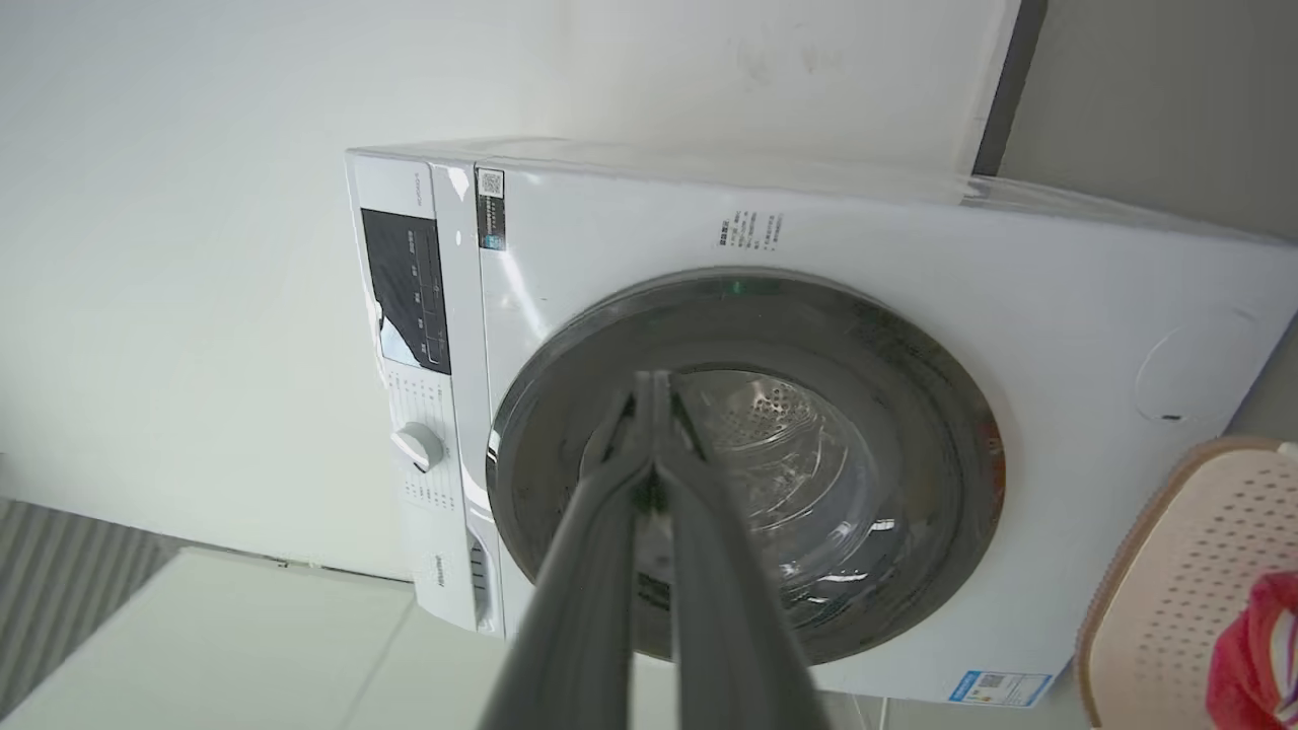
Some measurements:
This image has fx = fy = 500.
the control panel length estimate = 14.8 centimetres.
